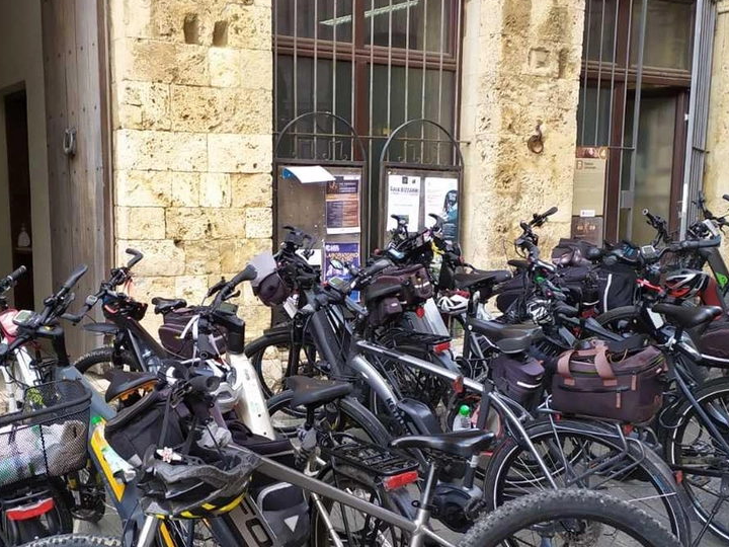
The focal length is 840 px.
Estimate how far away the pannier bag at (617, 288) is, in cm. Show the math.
Edge pixels: (617, 264), (617, 308)
Actual size ≈ 26.7 cm
Apparent size = 308 - 264 = 44 px
Distance = focal length · actual size / apparent size = 840 · 26.7 / 44 = 509.7 cm
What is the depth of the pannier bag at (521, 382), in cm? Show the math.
Edge pixels: (530, 356), (530, 410)
Actual size ≈ 20.6 cm
Apparent size = 410 - 356 = 54 px
Distance = focal length · actual size / apparent size = 840 · 20.6 / 54 = 320.4 cm
